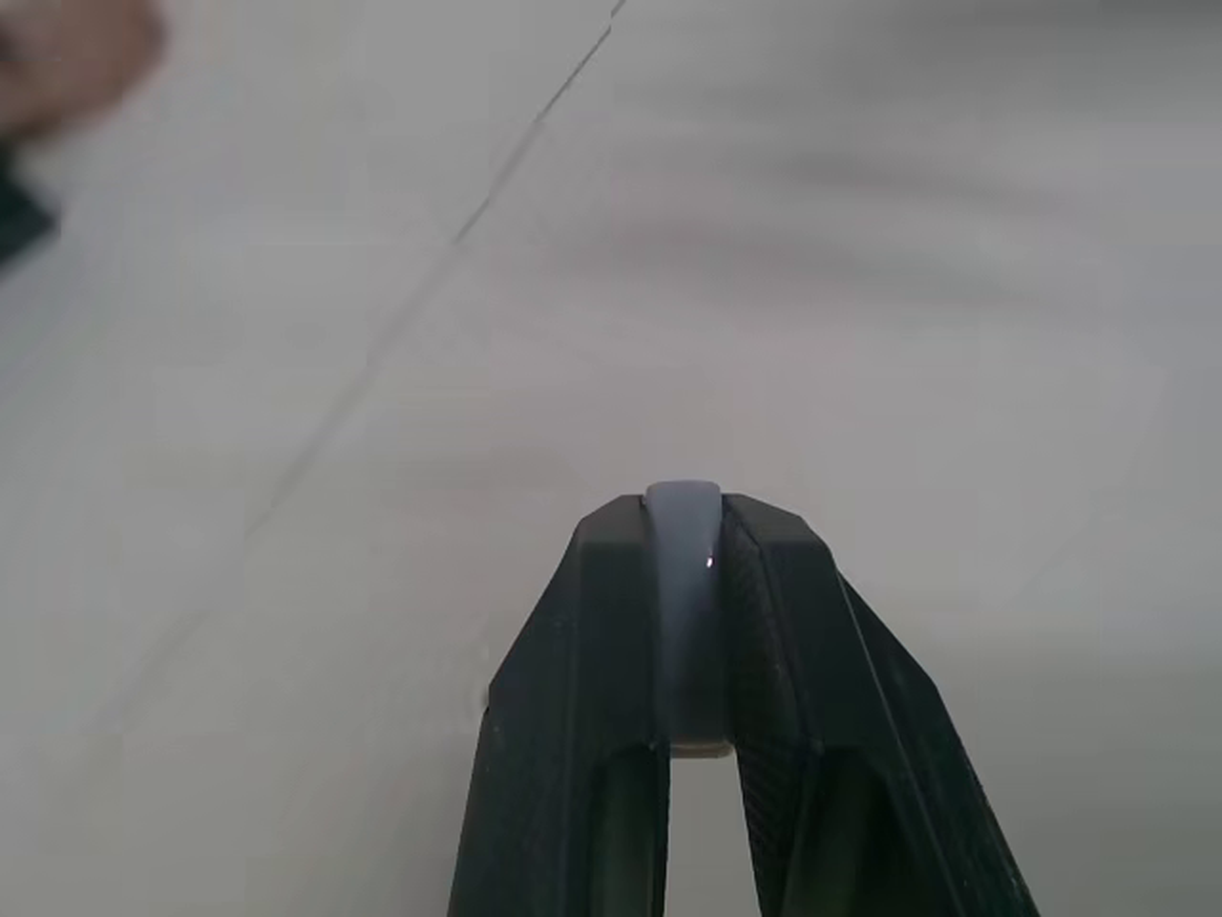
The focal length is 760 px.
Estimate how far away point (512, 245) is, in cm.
24.0
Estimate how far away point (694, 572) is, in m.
0.085
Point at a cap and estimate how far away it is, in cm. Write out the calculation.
Location: (686, 612)
Endpoints: (681, 482), (694, 757)
Span in the image = √((694 − 681)² + (757 − 482)²) = 275 px
Physical span ≈ 3.1 cm
Distance from the camera = focal length × physical span ÷ span in the image = 760 × 3.1 ÷ 275 = 8.6 cm
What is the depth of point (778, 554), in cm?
7.4
